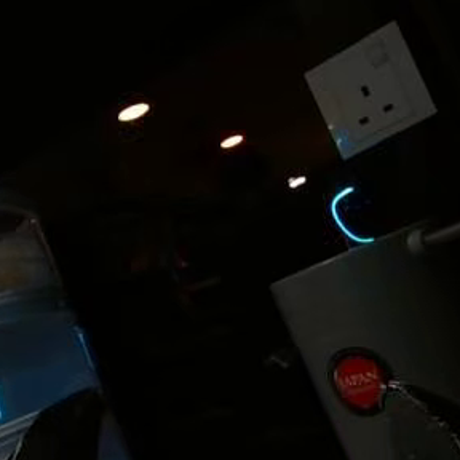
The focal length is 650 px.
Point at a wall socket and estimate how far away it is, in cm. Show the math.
Pixel: (374, 85)
Opposite edges: (323, 115), (415, 67)
Size in pixels = √((415 - 323)² + (115 - 67)²) = 104 px
Real size ≈ 8.7 cm
Depth = focal length · real size / size in pixels = 650 · 8.7 / 104 = 54.4 cm
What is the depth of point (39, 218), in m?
0.636
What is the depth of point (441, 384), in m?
0.413
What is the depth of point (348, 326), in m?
0.434
